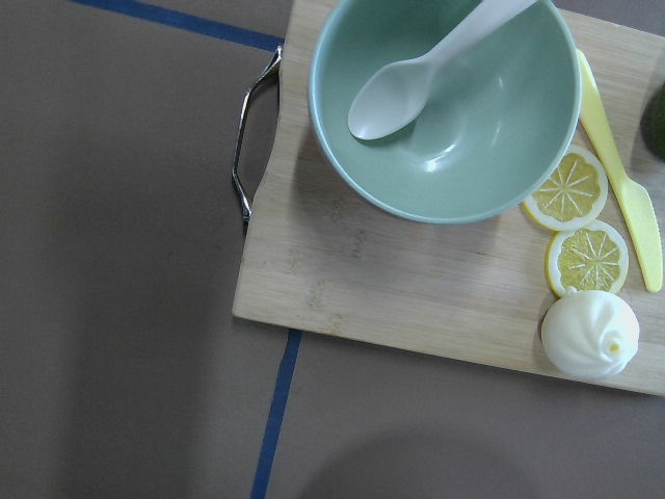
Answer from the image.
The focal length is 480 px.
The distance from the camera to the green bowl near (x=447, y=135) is 0.292 m.
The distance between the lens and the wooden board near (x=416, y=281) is 0.318 m.
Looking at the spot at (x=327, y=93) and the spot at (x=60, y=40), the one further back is the spot at (x=60, y=40).
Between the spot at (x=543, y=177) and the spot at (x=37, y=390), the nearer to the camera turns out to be the spot at (x=543, y=177).
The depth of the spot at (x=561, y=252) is 0.325 m.
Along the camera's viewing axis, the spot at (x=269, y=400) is 0.325 m out.
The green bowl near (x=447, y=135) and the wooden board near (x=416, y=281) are 0.095 m apart.
